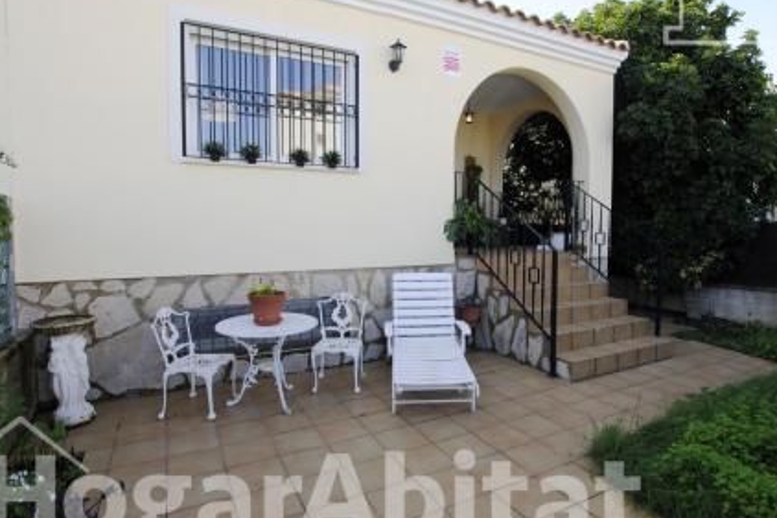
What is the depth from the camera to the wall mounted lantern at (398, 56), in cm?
521.9
